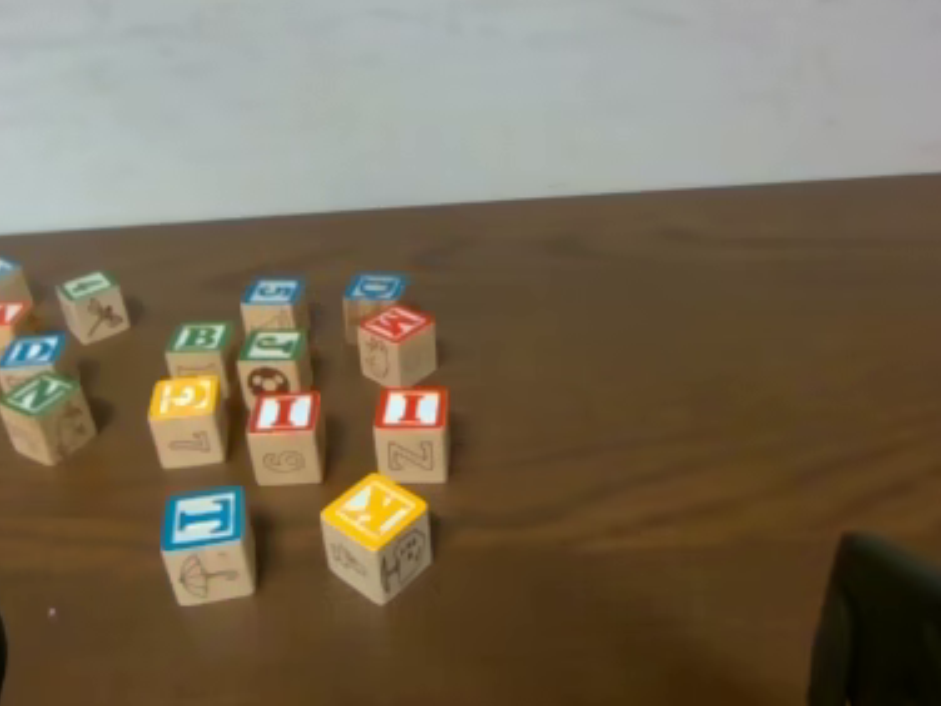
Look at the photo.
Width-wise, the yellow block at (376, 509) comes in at 0.03 m.
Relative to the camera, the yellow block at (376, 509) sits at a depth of 0.30 m.
